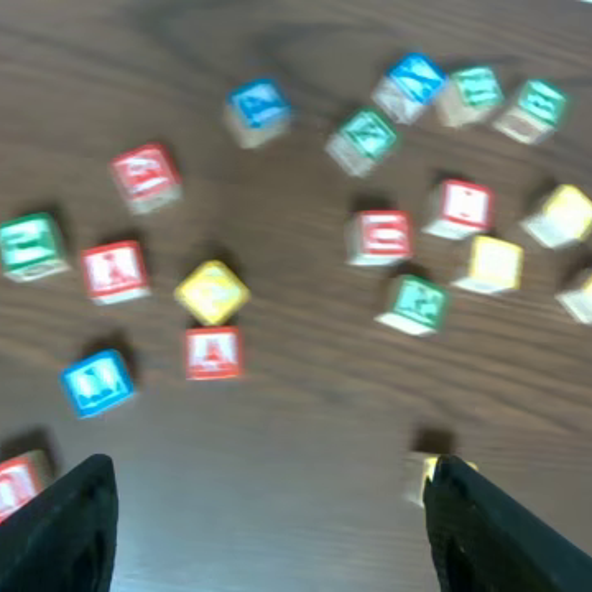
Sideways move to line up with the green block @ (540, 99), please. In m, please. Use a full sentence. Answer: To line the gripper up with the green block @ (540, 99), it needs to move 0.195 m right.
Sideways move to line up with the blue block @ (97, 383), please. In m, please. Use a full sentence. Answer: To line the gripper up with the blue block @ (97, 383), it needs to move 0.098 m left.
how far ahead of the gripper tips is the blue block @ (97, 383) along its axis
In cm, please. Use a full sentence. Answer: The forward offset of the blue block @ (97, 383) from the gripper's fingertips along the approach axis is 18.3 cm.
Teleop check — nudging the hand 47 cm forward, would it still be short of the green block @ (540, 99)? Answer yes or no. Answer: No
